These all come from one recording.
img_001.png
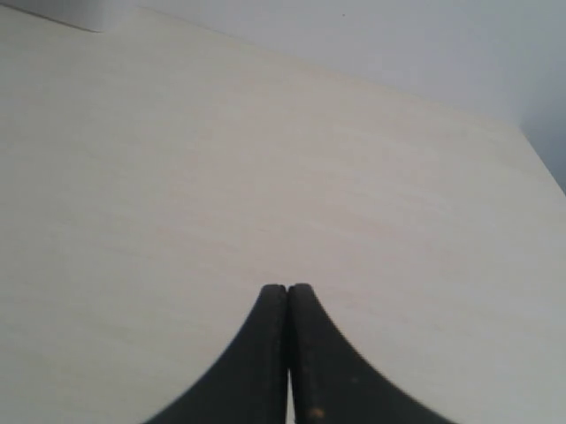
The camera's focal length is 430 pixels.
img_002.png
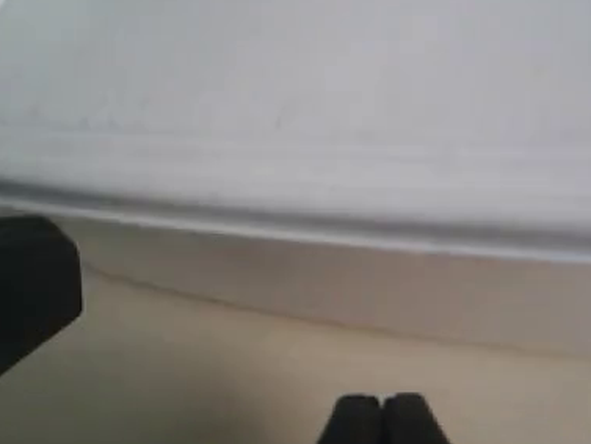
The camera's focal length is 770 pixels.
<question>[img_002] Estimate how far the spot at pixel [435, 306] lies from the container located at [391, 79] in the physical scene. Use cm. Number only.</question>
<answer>5.3</answer>
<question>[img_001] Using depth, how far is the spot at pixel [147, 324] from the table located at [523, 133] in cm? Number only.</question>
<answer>67.8</answer>
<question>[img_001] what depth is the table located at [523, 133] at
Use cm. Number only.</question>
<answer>71.8</answer>
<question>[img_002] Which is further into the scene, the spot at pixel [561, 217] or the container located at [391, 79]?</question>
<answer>container located at [391, 79]</answer>
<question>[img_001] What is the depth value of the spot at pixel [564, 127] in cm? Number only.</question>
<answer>70.5</answer>
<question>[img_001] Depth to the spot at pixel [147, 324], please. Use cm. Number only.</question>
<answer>27.1</answer>
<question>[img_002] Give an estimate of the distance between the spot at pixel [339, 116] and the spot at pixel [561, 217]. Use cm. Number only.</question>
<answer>4.6</answer>
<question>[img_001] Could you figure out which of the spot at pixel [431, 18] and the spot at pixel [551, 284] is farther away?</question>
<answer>spot at pixel [431, 18]</answer>
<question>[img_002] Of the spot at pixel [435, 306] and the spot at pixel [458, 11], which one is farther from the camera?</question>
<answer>spot at pixel [435, 306]</answer>
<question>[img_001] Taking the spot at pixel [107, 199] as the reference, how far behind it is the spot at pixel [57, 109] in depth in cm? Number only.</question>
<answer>6.3</answer>
